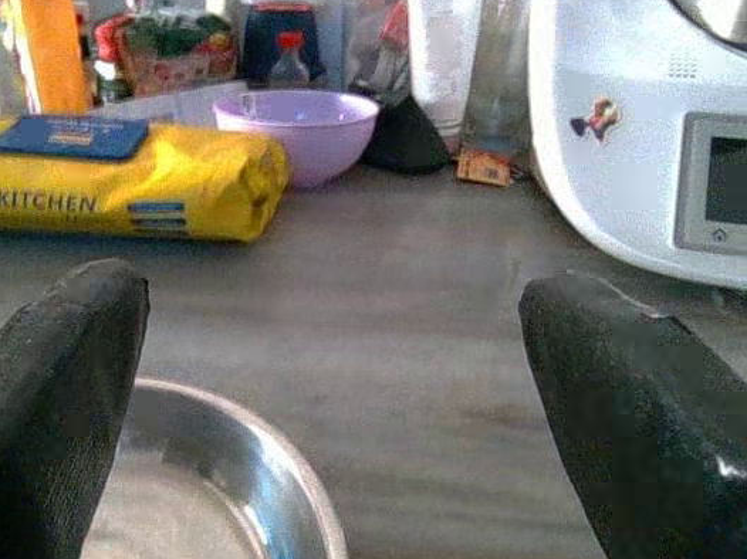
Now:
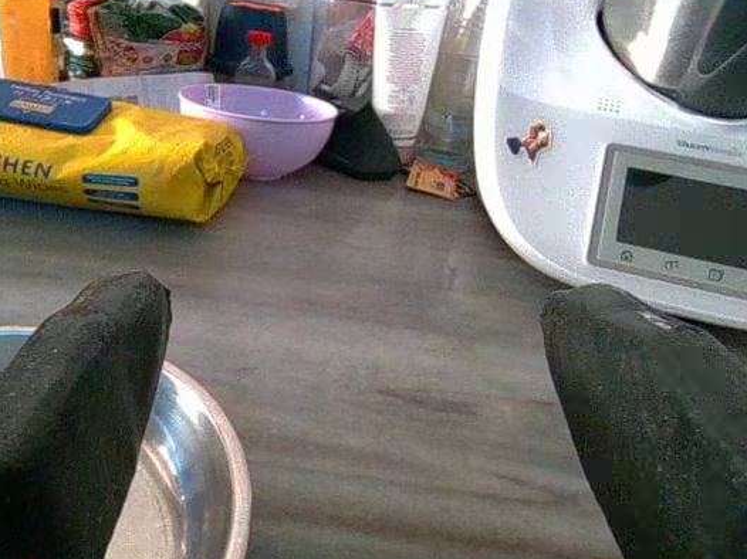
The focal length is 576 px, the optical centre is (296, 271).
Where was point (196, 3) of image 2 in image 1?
[222, 12]
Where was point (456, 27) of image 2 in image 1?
[495, 4]
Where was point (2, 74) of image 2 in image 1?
[38, 108]
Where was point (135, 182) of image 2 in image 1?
[181, 206]
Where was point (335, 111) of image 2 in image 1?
[375, 107]
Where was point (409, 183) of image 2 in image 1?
[459, 174]
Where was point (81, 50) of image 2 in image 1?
[112, 73]
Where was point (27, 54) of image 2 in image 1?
[61, 85]
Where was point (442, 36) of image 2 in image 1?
[481, 15]
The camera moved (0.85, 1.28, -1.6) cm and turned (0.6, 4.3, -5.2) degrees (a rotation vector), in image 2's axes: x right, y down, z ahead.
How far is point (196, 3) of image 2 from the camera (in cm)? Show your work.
In image 1: (222, 12)
Lens distortion: small
Without the rotation = (222, 12) rotated by (-0.6, -4.3, 5.2) degrees = (202, 9)
Parallax in x = 202 − 196 = 6 px, too small to triangulate
Depth ≈ 59.1 cm
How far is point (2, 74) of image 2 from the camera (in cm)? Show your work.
In image 1: (38, 108)
Lens distortion: small
Without the rotation = (38, 108) rotated by (-0.6, -4.3, 5.2) degrees = (2, 83)
Parallax in y = 83 − 74 = 9 px, too small to triangulate
Depth ≈ 49.4 cm
